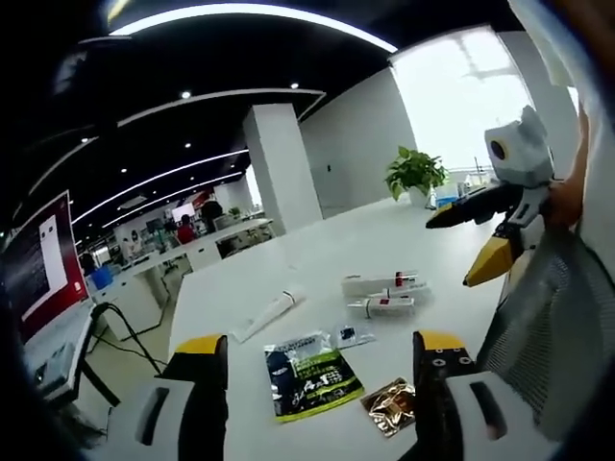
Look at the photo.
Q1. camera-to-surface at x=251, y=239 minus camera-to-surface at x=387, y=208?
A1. roughly 9.9 ft

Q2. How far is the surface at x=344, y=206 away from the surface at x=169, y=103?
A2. roughly 10.9 ft

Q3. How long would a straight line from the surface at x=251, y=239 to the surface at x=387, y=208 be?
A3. roughly 11.8 ft

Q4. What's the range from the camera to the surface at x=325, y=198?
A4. roughly 12.9 ft

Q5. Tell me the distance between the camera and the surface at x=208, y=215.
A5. roughly 12.4 ft

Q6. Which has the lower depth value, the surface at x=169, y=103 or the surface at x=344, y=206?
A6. the surface at x=169, y=103

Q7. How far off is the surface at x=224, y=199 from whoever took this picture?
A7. roughly 16.8 ft

